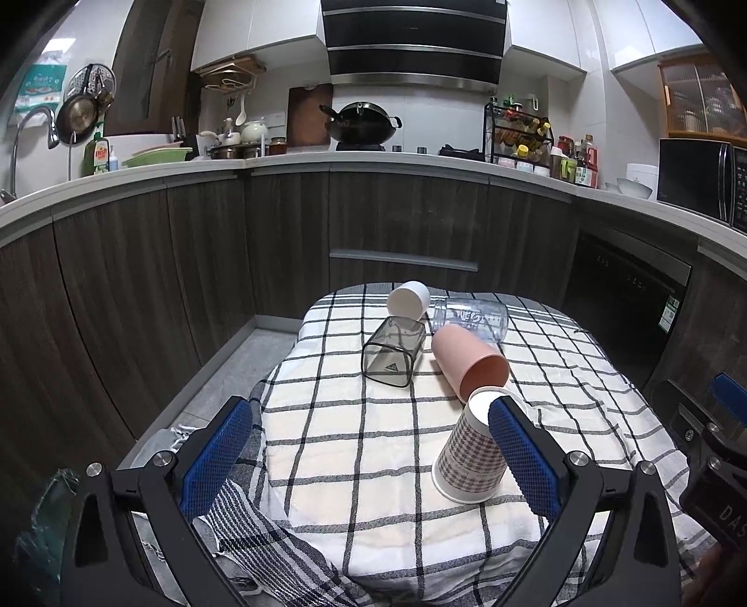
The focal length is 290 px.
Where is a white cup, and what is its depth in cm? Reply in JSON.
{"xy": [408, 300], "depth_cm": 49.5}
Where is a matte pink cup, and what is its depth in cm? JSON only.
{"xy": [470, 363], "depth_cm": 30.9}
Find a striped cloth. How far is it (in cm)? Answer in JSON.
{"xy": [330, 509], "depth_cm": 20.9}
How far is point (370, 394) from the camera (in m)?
0.350
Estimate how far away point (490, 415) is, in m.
0.111
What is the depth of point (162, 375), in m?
0.741
